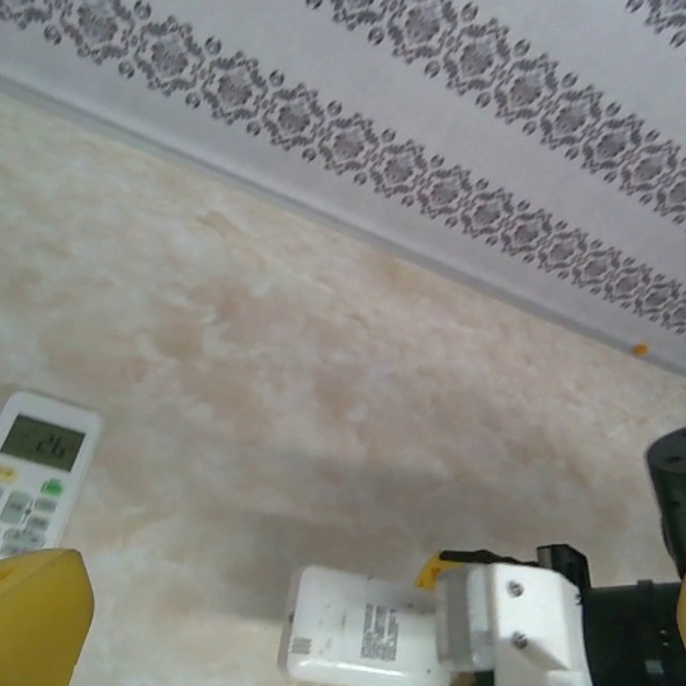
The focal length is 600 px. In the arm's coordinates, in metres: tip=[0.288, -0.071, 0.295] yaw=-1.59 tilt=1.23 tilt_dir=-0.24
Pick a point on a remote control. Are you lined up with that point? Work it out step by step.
Remote control: at (356, 624)
Where the gripper would land if lowered straight down: below the picture
Gap right in the picture ~ 0.109 m
Gap up in the picture ~ 0.064 m
Picture right, in the arm's axes = (cos(yaw), sin(yaw)) = (cos(-1.59), sin(-1.59)) = (-0.019, -1.000)
Picture up, in the arm's axes = (-sin(yaw), cos(yaw)) = (1.000, -0.019)
Move = gap right * picture right + gap up * picture up = 0.109 * (-0.019, -1.000) + 0.064 * (1.000, -0.019) = (0.062, -0.110) m
Target = tip + move = (0.288, -0.071) + (0.062, -0.110) = (0.350, -0.181) m
Length of the move = sqrt(0.062**2 + (-0.110)**2) = 0.126 m
Lined up (within 0.02 m)? 0.126 >= 0.02, so no
